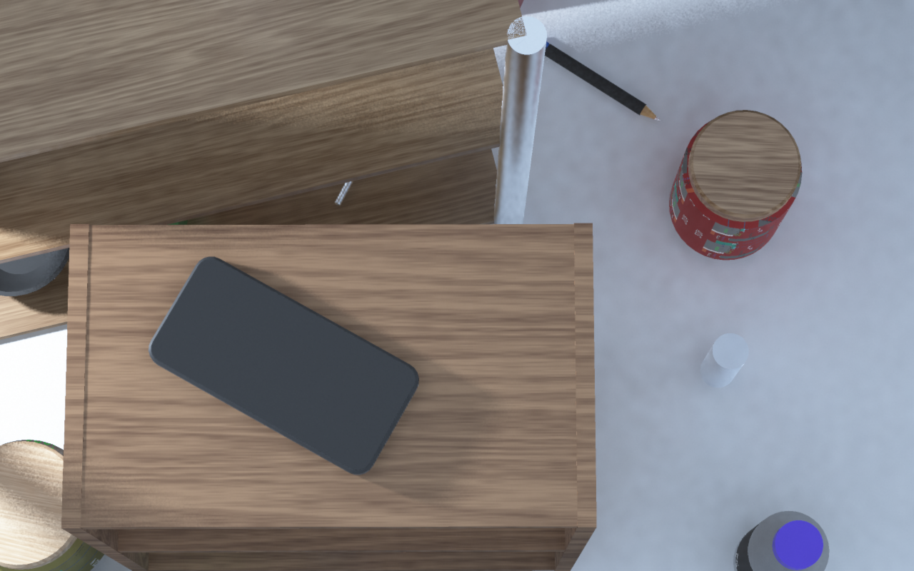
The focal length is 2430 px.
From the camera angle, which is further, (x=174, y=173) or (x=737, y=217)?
(x=737, y=217)

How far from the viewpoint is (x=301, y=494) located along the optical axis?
1338 millimetres

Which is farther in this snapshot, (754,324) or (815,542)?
(754,324)

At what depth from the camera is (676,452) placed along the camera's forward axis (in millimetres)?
1656

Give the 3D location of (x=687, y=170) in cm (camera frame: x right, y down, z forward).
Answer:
(15.0, -7.5, 158.3)

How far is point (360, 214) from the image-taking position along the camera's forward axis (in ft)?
5.511

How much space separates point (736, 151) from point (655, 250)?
5.46 inches

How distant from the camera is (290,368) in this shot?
134.3cm

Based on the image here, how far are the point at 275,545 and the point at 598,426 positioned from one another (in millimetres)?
280

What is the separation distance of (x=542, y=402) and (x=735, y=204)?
277 mm

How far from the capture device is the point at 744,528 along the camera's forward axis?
1.647 m

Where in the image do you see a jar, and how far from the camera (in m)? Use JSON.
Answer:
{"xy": [735, 184], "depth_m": 1.564}

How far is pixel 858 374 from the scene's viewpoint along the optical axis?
1.667 metres

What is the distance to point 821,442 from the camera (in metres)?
1.658

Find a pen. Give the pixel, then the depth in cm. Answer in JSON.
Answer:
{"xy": [598, 81], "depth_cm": 169.8}

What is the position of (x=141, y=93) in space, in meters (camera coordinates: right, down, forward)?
(-0.163, -0.100, 1.254)

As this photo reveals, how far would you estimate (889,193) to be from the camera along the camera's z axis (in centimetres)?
169.2

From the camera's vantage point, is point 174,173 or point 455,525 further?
point 174,173

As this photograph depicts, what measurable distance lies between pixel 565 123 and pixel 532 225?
345 mm
